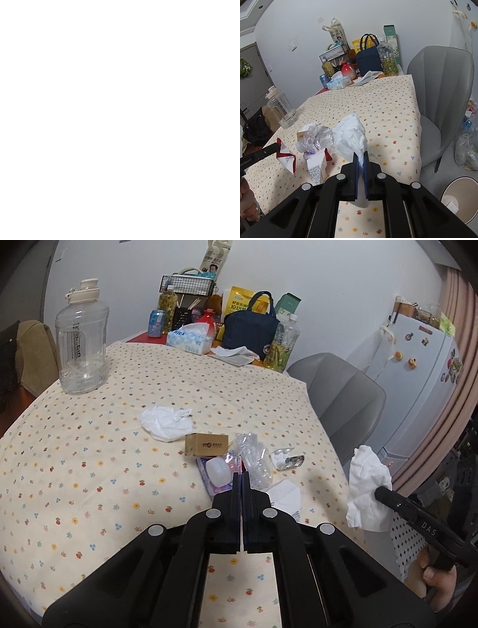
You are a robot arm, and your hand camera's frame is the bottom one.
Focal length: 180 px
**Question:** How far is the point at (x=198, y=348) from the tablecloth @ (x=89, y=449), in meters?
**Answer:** 0.450 m

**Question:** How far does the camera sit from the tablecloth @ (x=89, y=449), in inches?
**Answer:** 7.6 in

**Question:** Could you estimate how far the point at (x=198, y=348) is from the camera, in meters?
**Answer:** 0.531 m

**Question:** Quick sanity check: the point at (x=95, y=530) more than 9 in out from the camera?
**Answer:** no

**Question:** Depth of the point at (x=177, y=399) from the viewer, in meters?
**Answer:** 0.340 m

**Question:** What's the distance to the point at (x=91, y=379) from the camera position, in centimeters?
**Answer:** 27.0 cm

